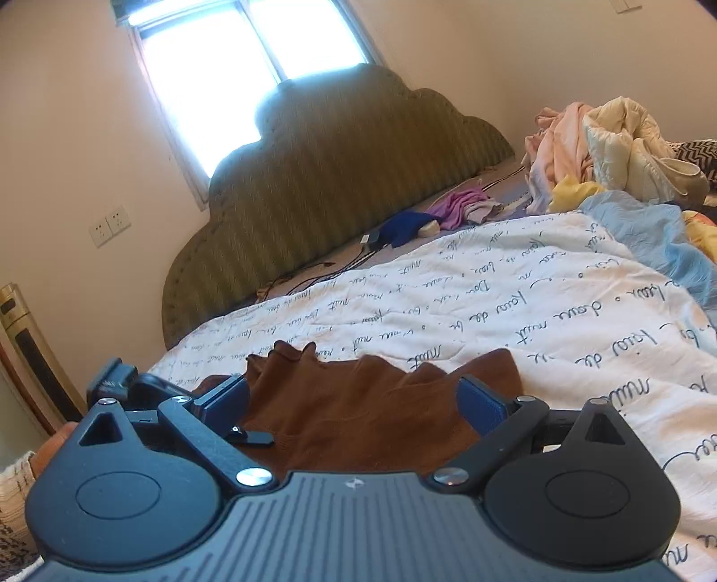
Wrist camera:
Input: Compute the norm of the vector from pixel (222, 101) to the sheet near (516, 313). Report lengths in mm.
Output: 1444 mm
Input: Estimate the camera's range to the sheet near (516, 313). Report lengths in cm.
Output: 32.7 cm
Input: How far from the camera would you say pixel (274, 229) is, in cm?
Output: 128.7 cm
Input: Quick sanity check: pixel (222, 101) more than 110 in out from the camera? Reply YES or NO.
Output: NO
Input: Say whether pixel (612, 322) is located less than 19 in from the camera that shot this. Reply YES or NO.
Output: YES
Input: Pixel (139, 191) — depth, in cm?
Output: 106.3 cm
